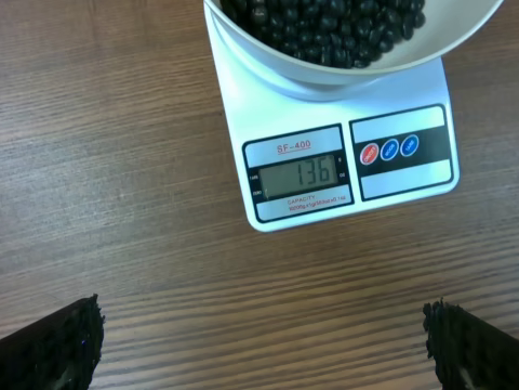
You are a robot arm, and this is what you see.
Find the gripper-frame vertical offset from the pointing axis to the bowl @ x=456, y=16. A rough figure will do.
up 8 centimeters
Estimate how far from the lens the small white digital scale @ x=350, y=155 is. A rough figure will do.
24 centimeters
I want to know the distance between the gripper fingertips and the grey display. A rough figure will do.
15 centimeters
